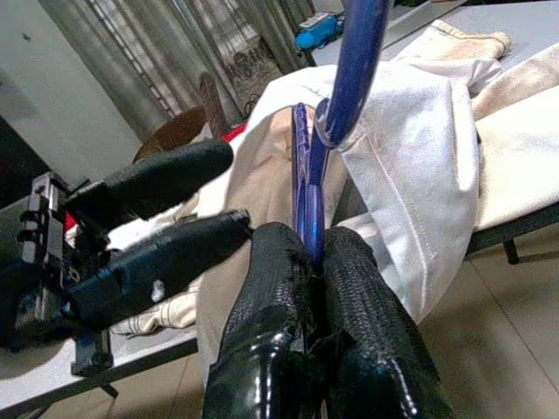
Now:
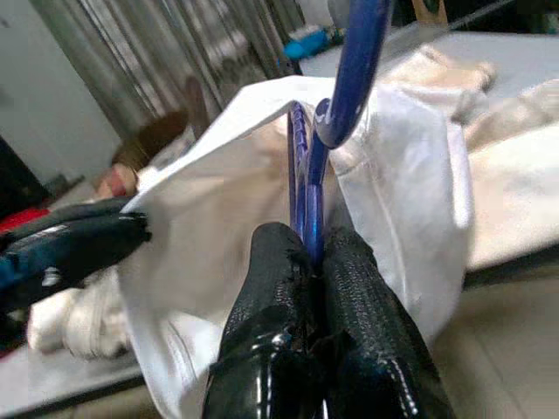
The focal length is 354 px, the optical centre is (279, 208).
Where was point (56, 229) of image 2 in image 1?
moved
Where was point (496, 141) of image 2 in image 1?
[507, 104]
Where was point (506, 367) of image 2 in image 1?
[539, 344]
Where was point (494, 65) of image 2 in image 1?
[508, 34]
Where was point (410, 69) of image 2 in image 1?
[422, 45]
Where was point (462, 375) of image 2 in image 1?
[493, 354]
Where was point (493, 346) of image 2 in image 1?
[525, 324]
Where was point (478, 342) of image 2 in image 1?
[508, 320]
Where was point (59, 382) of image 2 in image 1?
hidden
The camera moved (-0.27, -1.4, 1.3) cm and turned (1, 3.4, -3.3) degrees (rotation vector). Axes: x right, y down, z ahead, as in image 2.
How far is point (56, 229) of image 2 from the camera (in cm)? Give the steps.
Match in image 1: it moved, so can't triangulate
Depth by eye: about 16.2 cm
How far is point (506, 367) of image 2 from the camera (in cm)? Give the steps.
Match in image 1: (539, 344)
Lens distortion: small
Corrected for the turn = (539, 344) rotated by (-1, -3.4, 3.3) degrees = (502, 359)
Parallax in y = 359 - 367 = -8 px, too small to triangulate
Depth by eye: about 82.3 cm
